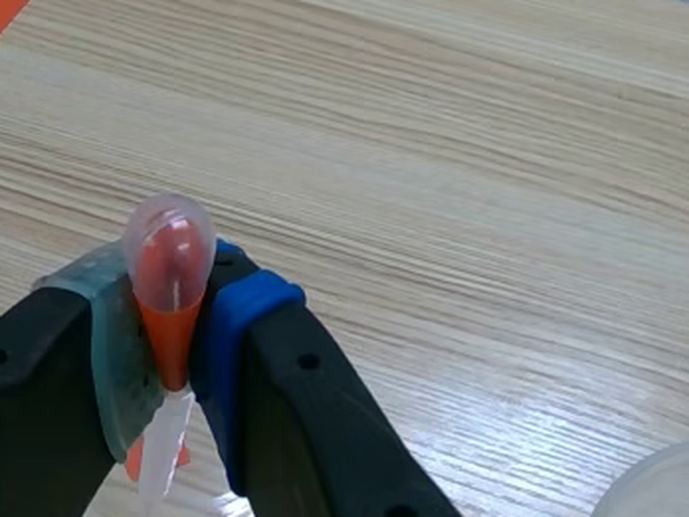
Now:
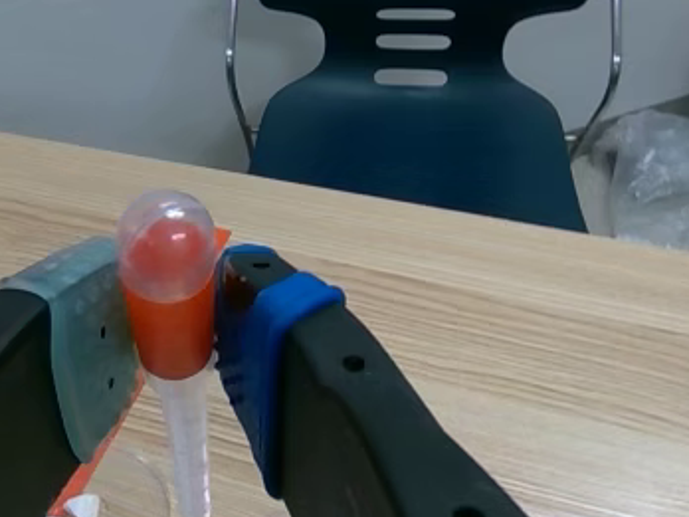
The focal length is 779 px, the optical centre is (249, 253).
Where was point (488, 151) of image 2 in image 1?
out of view
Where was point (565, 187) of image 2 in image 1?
out of view
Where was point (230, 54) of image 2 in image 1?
out of view
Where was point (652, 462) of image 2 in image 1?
[640, 254]
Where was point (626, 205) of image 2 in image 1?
hidden
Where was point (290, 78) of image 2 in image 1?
out of view
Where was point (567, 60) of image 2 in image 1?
out of view
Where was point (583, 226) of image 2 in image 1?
hidden
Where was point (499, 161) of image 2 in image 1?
out of view
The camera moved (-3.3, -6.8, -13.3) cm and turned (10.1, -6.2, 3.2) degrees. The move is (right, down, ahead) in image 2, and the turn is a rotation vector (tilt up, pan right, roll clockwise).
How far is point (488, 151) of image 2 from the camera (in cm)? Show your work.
Match in image 1: out of view, so can't triangulate
Depth by eye ~ 105.6 cm
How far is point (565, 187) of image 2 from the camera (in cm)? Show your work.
Match in image 1: out of view, so can't triangulate
Depth by eye ~ 101.1 cm
